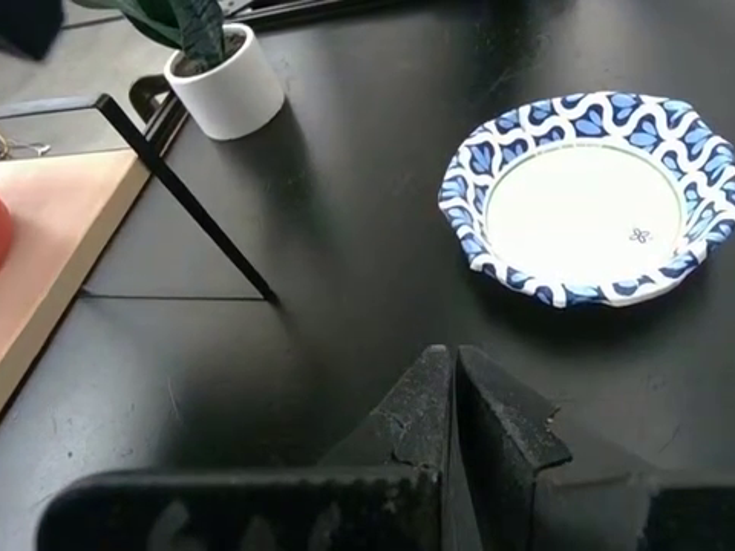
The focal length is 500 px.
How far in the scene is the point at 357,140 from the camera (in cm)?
46.6

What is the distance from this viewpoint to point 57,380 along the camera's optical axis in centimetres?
40.6

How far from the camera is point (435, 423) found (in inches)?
2.72

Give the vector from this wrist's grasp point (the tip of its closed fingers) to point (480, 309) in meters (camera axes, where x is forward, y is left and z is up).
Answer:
(0.212, -0.055, -0.002)

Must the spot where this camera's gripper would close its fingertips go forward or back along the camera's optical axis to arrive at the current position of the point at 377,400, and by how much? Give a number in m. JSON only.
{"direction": "forward", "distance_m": 0.199}

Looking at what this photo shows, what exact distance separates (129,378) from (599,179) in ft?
1.22

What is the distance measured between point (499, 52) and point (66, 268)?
1.372 ft

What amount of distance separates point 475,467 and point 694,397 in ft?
0.75

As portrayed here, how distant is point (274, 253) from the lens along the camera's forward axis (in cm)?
41.2

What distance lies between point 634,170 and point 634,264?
8.1cm

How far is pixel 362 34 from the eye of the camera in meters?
0.58

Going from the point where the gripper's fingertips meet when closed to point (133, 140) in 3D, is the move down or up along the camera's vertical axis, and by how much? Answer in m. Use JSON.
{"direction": "up", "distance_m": 0.091}

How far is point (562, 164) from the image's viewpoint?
356 millimetres

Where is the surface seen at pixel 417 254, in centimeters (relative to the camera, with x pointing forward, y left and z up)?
(36.4, -3.7, 1.5)

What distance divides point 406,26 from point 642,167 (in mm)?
339

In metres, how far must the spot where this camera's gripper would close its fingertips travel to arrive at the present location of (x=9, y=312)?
0.21

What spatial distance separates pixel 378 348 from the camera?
12.92 inches

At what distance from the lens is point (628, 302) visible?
0.24m

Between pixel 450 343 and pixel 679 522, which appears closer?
pixel 679 522

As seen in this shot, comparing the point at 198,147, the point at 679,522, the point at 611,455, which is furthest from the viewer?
the point at 198,147

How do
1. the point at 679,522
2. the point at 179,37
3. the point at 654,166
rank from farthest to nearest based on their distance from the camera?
the point at 179,37 > the point at 654,166 > the point at 679,522

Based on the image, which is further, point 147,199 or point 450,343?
point 147,199

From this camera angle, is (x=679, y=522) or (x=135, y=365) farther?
(x=135, y=365)

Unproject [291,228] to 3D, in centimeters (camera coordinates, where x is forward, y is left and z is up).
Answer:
(42.3, 6.2, 3.9)

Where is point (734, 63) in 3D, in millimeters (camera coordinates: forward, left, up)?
(375, -295, 171)

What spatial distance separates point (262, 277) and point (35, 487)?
0.21 m

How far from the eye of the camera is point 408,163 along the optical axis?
0.43 metres
